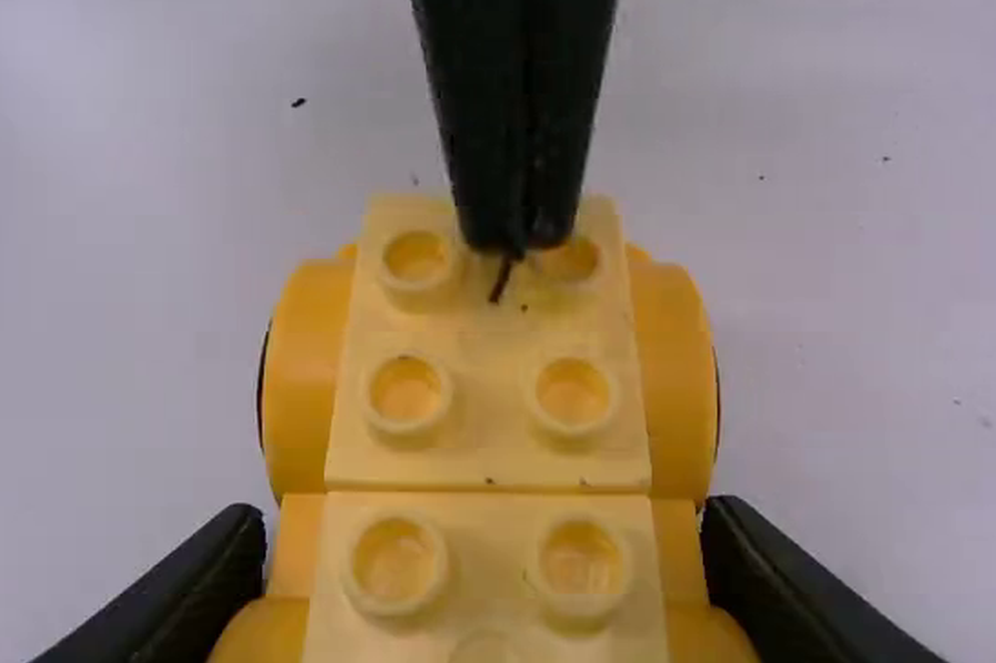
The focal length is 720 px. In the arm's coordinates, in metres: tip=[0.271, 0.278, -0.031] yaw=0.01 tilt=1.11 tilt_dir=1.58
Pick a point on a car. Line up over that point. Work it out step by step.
Car: at (488, 385)
Going straight down, the gripper lands at: (491, 543)
Error right in the image ≈ 0.000 m
Error up in the image ≈ 0.005 m
Image right, in the arm's axes = (cos(yaw), sin(yaw)) = (cos(0.01), sin(0.01)) = (1.000, 0.010)
Image up, in the arm's axes = (-sin(yaw), cos(yaw)) = (-0.010, 1.000)
Move = error right * image right + error up * image up = 0.000 * (1.000, 0.010) + 0.005 * (-0.010, 1.000) = (0.000, 0.005) m
Target = tip + move = (0.271, 0.278) + (0.000, 0.005) = (0.271, 0.283) m
Distance to move = sqrt(0.000^2 + 0.005^2) = 0.005 m
Lined up already (within 0.02 m)? 0.005 < 0.02, so yes
